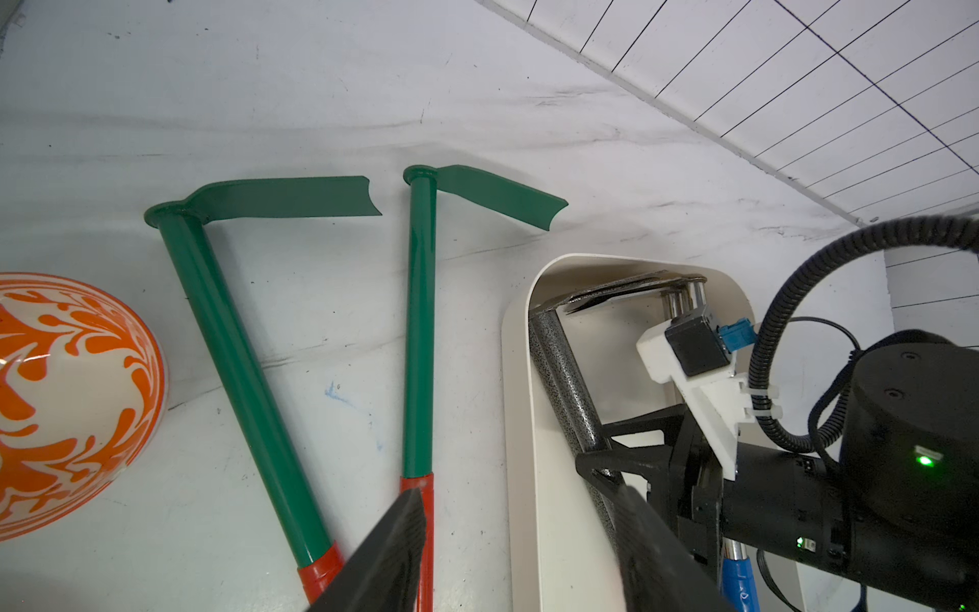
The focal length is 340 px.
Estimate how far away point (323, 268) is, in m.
0.27
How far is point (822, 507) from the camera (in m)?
0.18
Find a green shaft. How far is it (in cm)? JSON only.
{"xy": [185, 238], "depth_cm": 21.6}
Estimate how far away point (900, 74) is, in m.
0.41
